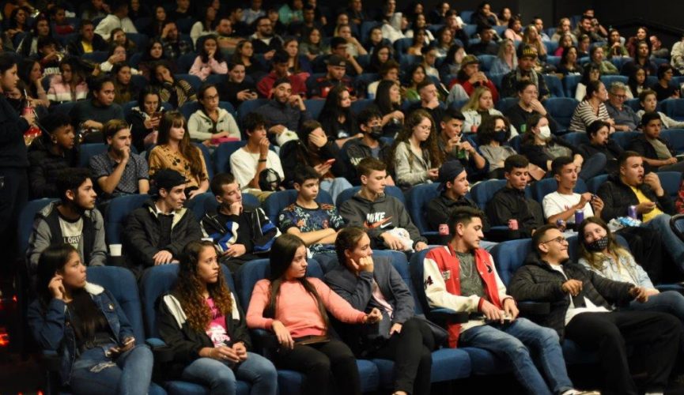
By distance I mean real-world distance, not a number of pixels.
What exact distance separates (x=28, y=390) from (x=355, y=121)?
375 cm

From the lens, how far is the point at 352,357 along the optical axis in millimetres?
4602

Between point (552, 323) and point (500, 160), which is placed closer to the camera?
point (552, 323)

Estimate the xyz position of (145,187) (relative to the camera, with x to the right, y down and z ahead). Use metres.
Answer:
(-1.20, -0.06, 6.09)

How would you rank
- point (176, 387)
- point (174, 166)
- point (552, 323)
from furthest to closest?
point (174, 166) > point (552, 323) > point (176, 387)

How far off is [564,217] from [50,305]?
356 cm

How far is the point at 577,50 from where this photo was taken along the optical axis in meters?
12.4

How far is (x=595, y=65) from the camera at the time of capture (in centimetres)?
1080

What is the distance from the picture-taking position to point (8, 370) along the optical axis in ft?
16.2

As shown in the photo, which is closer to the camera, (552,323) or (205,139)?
(552,323)

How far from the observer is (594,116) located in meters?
8.94

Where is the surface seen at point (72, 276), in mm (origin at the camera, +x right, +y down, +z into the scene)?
(-1219, 359, 4480)

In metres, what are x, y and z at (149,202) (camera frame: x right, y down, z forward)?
(-1.04, 0.03, 5.35)

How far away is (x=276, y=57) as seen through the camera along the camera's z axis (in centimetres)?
868

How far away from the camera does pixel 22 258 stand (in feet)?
16.8

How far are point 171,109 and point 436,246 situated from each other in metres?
3.00

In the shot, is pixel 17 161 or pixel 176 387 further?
pixel 17 161

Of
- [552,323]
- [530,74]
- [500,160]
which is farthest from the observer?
[530,74]

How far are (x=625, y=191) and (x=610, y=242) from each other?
1187 millimetres

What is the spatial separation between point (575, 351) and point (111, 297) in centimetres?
242

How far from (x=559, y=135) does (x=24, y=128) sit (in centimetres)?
479

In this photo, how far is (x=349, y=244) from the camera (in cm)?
500

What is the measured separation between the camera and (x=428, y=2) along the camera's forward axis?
13.9m
